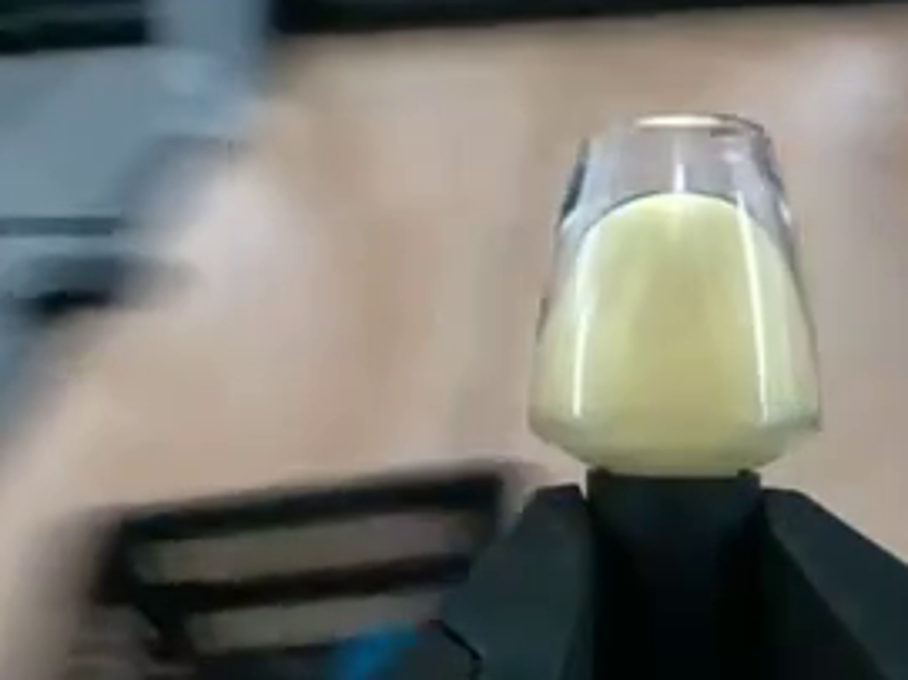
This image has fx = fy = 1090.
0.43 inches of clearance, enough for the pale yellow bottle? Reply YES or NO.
NO.
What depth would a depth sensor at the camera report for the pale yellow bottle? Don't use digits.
Four inches.
